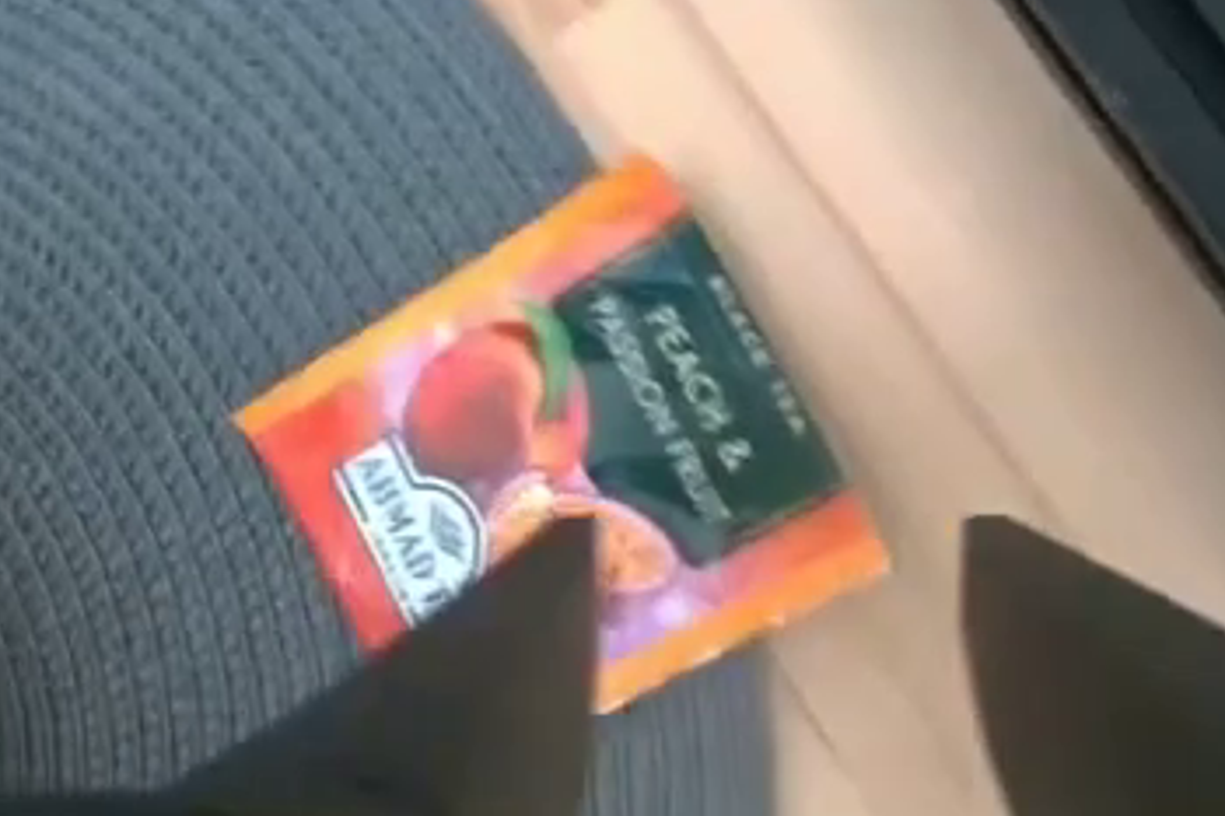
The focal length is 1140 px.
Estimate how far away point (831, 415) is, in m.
0.159
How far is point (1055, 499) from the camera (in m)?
0.152
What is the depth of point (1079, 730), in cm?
8.2
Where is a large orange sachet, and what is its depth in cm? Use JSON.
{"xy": [565, 393], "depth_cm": 16.3}
